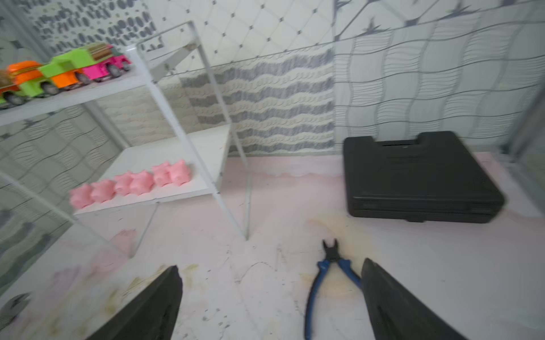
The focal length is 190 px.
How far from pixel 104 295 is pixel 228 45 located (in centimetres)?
58.1

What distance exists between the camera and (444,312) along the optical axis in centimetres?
26.9

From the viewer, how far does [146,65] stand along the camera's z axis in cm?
19.6

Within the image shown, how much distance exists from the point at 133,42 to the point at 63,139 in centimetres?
39.4

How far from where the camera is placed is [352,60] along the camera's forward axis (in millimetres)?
416

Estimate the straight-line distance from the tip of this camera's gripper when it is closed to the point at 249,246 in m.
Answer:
0.332

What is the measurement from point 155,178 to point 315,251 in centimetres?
31.8

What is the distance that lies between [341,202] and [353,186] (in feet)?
0.218

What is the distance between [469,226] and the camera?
339 millimetres

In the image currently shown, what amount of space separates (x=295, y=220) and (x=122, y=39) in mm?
619

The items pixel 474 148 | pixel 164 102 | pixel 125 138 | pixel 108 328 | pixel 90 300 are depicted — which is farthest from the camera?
pixel 125 138

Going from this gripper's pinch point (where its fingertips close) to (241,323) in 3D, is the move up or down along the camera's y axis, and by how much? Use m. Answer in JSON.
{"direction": "down", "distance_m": 0.190}

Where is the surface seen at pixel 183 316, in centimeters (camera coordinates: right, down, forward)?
(-15.5, 25.0, 34.0)

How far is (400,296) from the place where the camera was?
0.232 ft

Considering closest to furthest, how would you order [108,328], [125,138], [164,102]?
[108,328] → [164,102] → [125,138]

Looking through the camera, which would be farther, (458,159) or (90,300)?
(90,300)

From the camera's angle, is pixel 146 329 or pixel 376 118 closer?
pixel 146 329

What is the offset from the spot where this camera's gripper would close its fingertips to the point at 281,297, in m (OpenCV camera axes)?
(0.020, 0.158, 0.229)

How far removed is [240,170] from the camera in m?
0.590

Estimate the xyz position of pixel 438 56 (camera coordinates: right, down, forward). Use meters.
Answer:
(0.341, -0.207, 0.383)

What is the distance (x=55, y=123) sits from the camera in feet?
1.947

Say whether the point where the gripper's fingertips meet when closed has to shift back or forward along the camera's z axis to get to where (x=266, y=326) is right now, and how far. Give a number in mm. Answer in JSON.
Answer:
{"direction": "forward", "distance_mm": 205}

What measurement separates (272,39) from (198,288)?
1.663 ft

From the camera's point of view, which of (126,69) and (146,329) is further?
(126,69)

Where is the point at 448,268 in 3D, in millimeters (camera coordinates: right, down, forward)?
(286, 152, 303)

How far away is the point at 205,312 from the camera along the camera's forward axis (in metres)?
0.336

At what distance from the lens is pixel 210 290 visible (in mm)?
360
